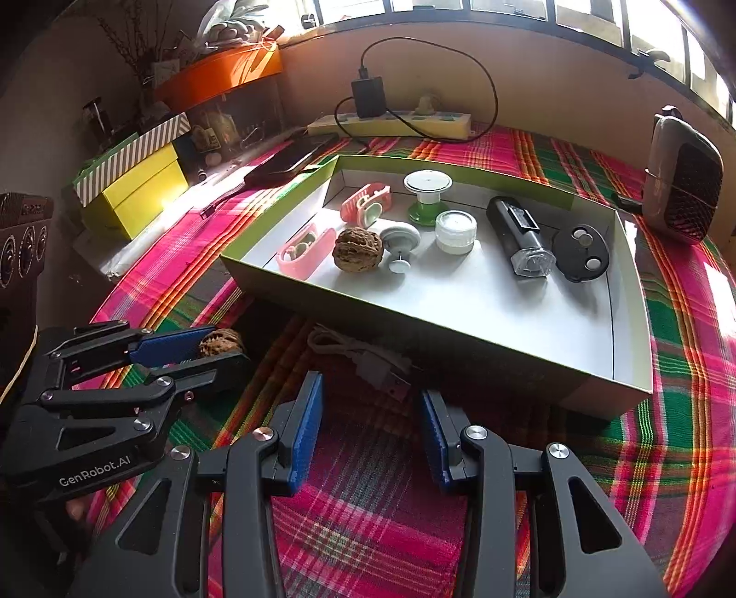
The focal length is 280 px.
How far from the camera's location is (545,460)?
61mm

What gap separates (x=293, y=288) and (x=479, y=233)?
0.439 ft

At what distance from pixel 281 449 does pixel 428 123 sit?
15.81 inches

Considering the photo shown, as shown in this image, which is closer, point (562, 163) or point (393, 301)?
point (393, 301)

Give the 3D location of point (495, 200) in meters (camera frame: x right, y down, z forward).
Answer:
(0.093, -0.077, 0.177)

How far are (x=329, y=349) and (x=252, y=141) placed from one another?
510 millimetres

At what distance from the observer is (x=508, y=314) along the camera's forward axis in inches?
5.63

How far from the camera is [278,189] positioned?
0.28m

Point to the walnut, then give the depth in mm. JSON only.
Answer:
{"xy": [216, 342], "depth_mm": 132}

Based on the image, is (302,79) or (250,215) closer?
(250,215)

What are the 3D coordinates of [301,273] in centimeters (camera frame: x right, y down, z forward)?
(-4.1, -2.2, 17.5)

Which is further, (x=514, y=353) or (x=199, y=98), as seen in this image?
(x=199, y=98)

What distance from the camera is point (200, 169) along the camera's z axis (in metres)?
0.42

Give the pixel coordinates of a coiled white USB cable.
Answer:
[363, 357]

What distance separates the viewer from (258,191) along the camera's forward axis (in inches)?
11.46

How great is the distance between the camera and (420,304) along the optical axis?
0.16 metres

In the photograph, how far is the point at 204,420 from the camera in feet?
0.43

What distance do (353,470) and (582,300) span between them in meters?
0.16

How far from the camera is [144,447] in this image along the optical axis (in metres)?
0.07
